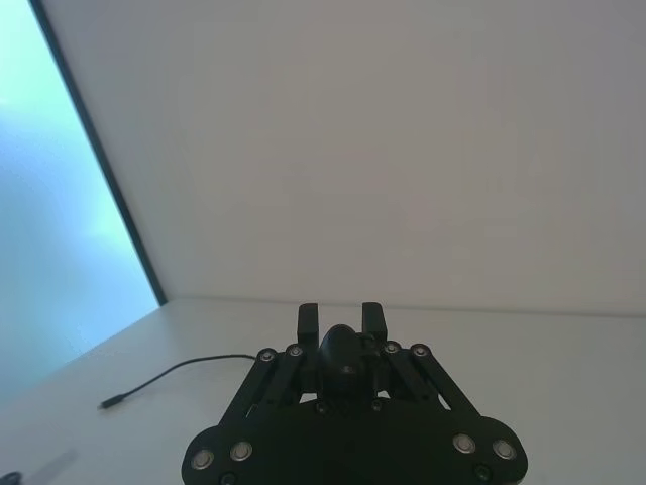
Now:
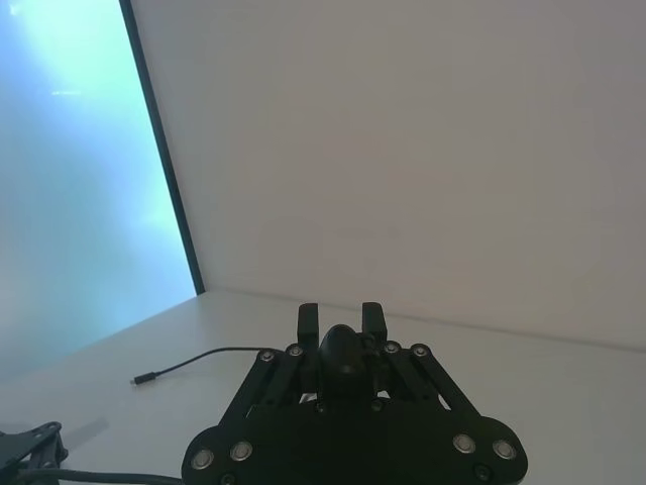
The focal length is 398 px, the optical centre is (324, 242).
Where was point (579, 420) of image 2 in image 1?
[531, 387]
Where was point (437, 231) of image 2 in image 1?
[388, 220]
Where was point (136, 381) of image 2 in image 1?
[104, 405]
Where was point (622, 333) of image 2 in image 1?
[564, 299]
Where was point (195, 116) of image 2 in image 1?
[132, 124]
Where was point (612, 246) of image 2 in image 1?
[548, 220]
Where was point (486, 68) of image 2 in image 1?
[417, 58]
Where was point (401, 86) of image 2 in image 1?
[338, 81]
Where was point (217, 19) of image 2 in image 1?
[141, 21]
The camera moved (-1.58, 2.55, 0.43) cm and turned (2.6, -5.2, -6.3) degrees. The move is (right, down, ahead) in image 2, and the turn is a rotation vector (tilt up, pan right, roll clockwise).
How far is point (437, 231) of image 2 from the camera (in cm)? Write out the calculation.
Match in image 1: (388, 220)
Lens distortion: small
Corrected for the turn = (388, 220) rotated by (-2.6, 5.2, 6.3) degrees = (427, 247)
Disparity in y = 247 − 231 = 16 px
Pixels from centre = 247 − 242 = 5 px
Depth = (focal length × move down − pixels from centre × move ahead) ÷ disparity = (398 × 2.55 − 5 × 0.43) ÷ 16 = (1014.9 − 2.15) ÷ 16 = 1012.75 ÷ 16 = 63.3 cm
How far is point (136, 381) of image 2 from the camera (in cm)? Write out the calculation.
Match in image 1: (104, 405)
Lens distortion: small
Corrected for the turn = (104, 405) rotated by (-2.6, 5.2, 6.3) degrees = (129, 396)
Disparity in y = 396 − 381 = 15 px
Pixels from centre = 396 − 242 = 154 px
Depth = (focal length × move down − pixels from centre × move ahead) ÷ disparity = (398 × 2.55 − 154 × 0.43) ÷ 15 = (1014.9 − 66.22) ÷ 15 = 948.68 ÷ 15 = 63.2 cm
